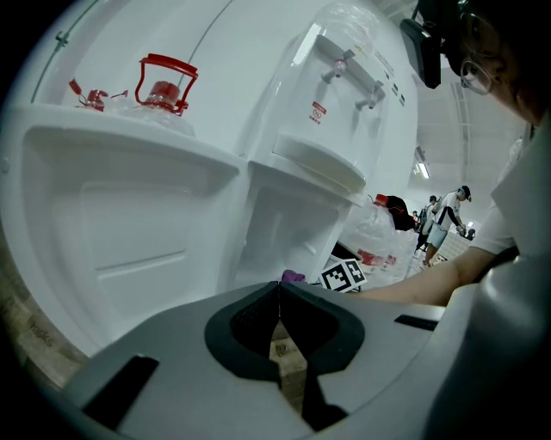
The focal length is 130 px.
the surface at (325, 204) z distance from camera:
12.2 in.
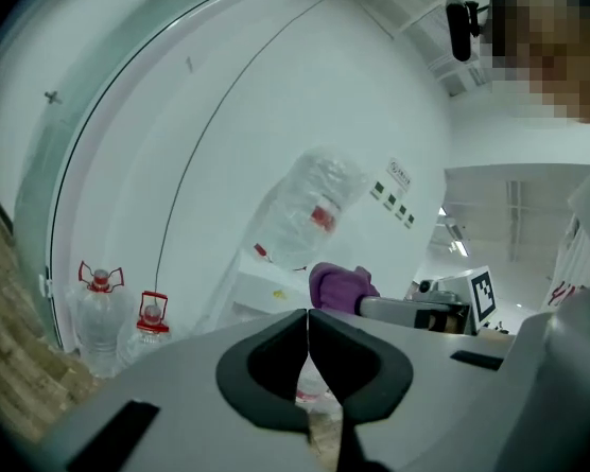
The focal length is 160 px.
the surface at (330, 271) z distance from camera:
6.8 in.
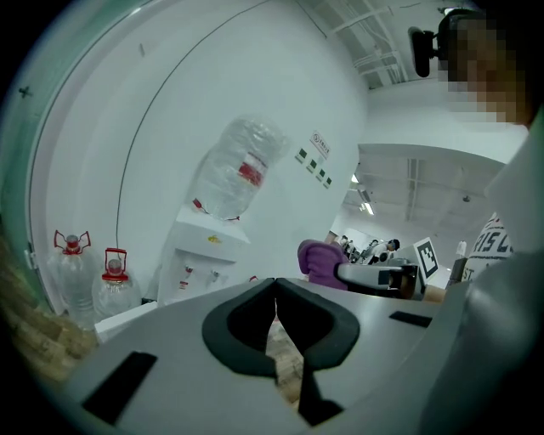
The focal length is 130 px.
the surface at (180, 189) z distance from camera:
21.5 in.
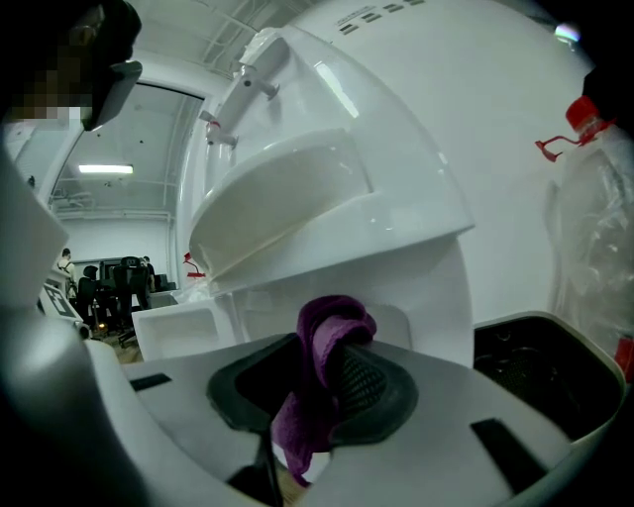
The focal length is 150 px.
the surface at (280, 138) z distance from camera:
4.8 in.
